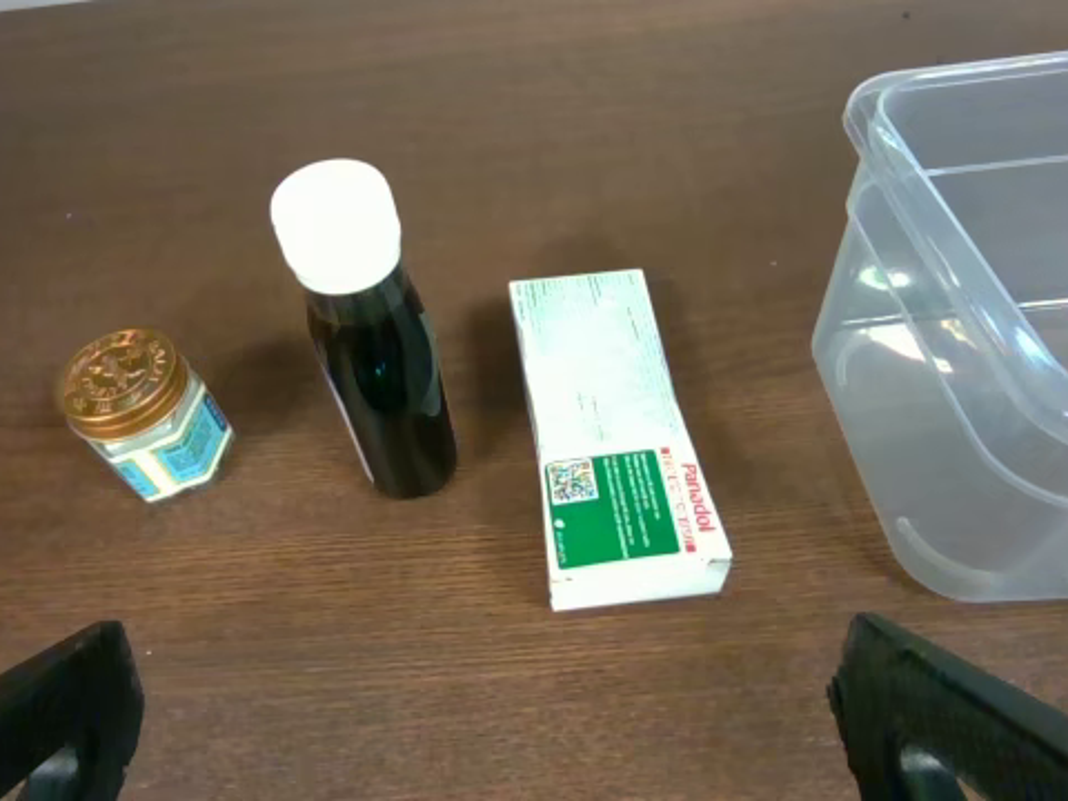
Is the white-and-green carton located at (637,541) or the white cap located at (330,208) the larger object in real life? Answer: white-and-green carton
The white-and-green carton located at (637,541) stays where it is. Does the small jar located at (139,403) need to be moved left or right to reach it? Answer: right
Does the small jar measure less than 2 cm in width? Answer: nope
